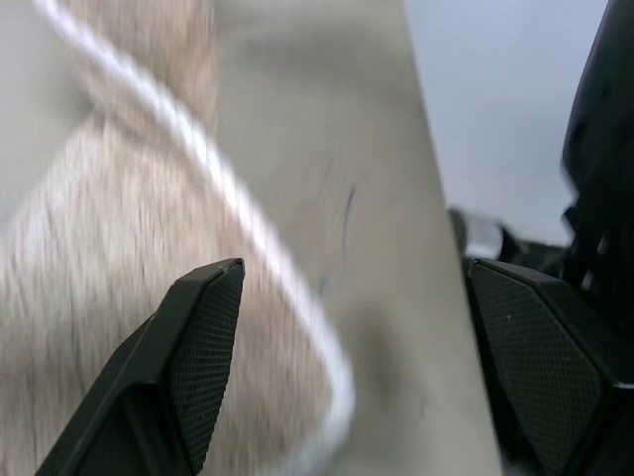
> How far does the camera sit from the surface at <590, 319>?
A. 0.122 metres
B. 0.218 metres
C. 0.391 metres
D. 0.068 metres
D
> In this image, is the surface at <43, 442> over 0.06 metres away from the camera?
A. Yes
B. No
A
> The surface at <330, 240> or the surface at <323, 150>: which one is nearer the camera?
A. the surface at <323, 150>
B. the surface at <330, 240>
B
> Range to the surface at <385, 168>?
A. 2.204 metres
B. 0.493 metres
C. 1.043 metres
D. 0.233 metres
D
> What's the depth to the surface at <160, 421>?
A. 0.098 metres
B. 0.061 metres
B
